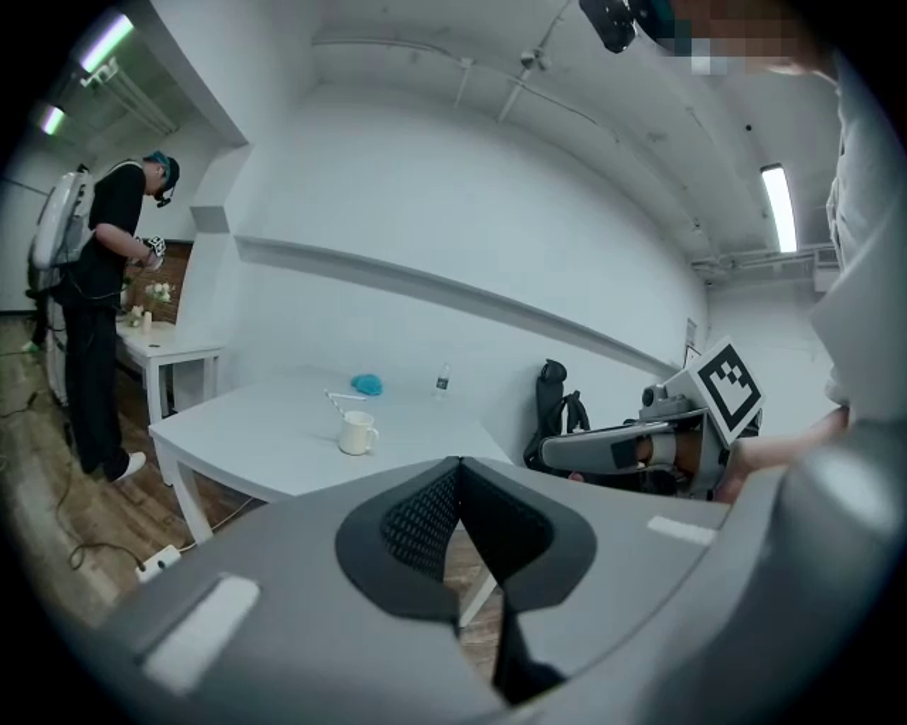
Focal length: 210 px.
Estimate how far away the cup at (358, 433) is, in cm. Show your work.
Real span ≈ 9.1 cm
Edges: (341, 429), (376, 438)
Span in pixels = sqrt((376 - 341)^2 + (438 - 429)^2) = 36 px
Depth = focal length * real span / span in pixels = 210 * 9.1 / 36 = 53.1 cm
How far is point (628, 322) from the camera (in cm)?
169.1
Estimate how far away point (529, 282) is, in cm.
141.0
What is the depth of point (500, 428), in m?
1.64
